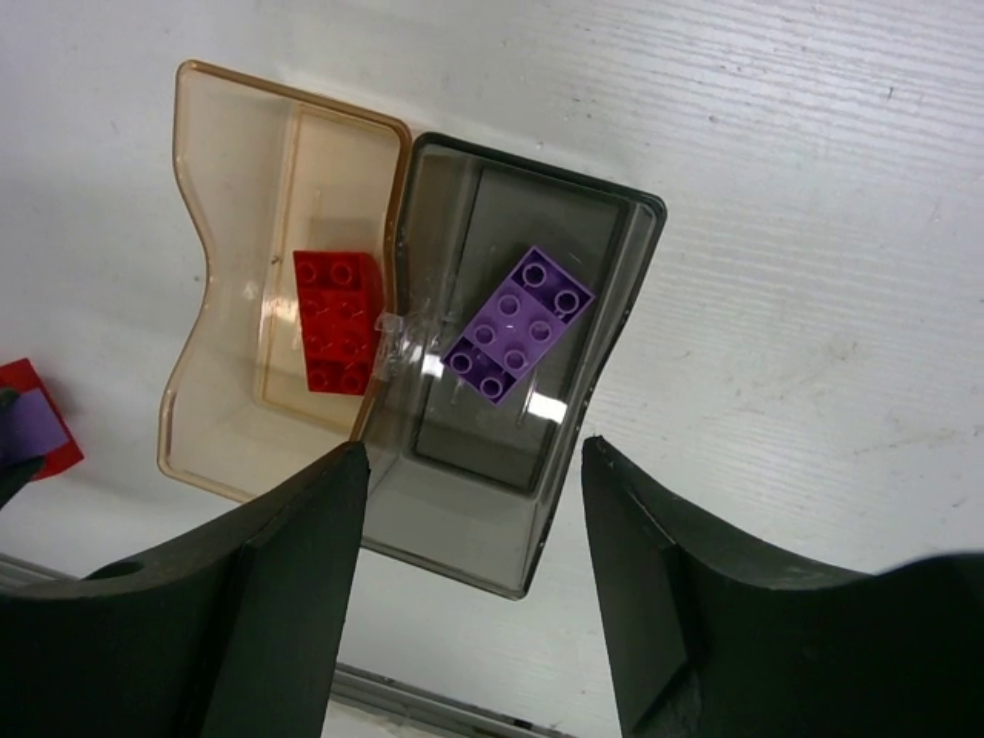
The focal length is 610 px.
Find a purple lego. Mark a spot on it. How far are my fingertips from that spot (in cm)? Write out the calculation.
Where the fingertips would meet: pixel (473, 452), depth ~ 14.9 cm
Purple lego: pixel (534, 306), depth ~ 23.7 cm
Ahead = object depth - fingertip depth = 23.7 - 14.9 = 8.8 cm
Right of the fingertips ~ 2.0 cm
Down from the fingertips ~ -4.5 cm
Distance = sqrt(ahead**2 + right**2 + down**2) = sqrt(8.8**2 + 2.0**2 + (-4.5)**2) = 10.1 cm
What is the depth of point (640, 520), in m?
0.09
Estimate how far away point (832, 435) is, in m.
0.26
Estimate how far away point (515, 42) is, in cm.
22.5
